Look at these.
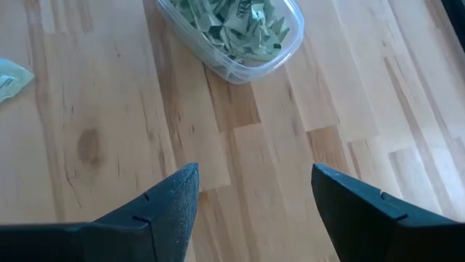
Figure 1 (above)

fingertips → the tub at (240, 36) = 13 centimeters
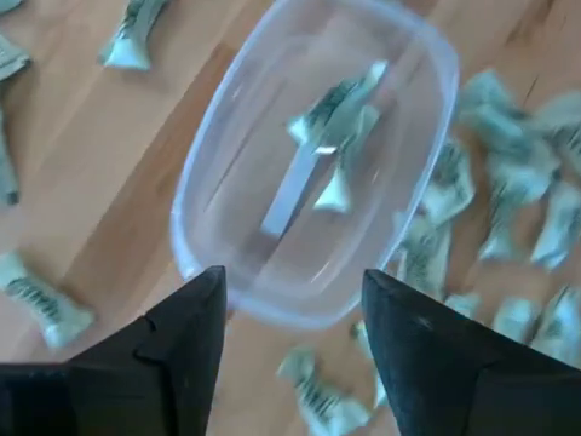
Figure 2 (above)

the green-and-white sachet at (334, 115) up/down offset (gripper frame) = up by 4 centimeters
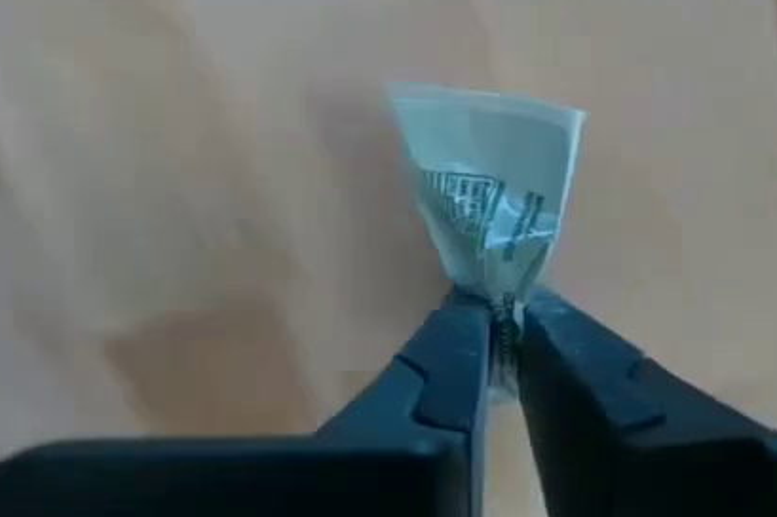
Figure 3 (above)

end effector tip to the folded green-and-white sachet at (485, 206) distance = 2 centimeters
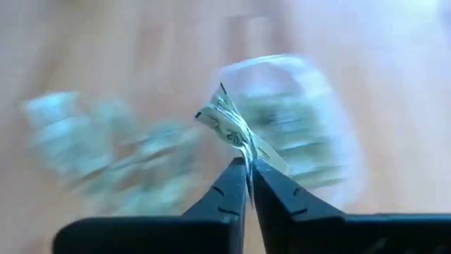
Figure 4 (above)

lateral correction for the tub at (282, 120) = right by 5 centimeters
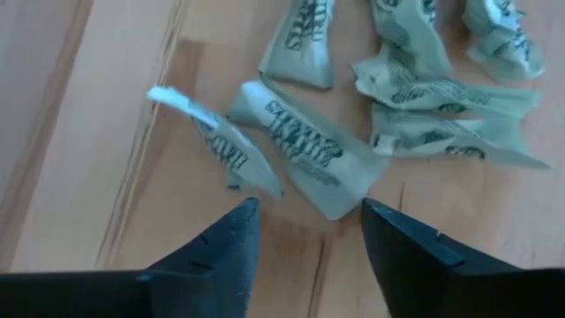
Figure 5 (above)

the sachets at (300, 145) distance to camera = 11 centimeters
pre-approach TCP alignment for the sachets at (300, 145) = left by 0 centimeters; up by 2 centimeters
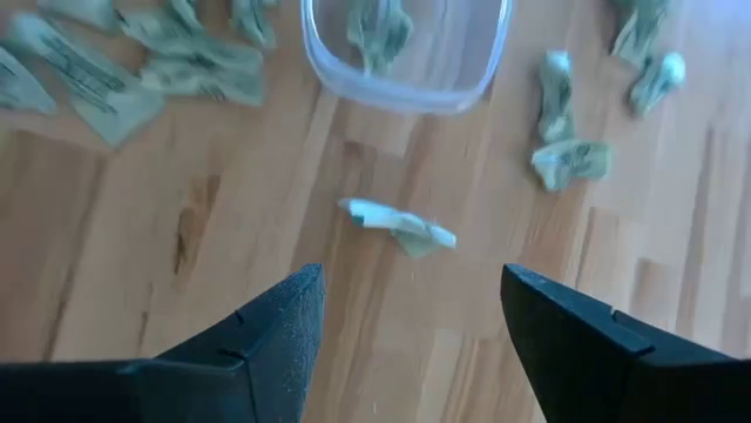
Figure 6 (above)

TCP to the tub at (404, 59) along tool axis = 14 centimeters
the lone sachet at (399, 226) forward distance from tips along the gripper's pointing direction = 8 centimeters
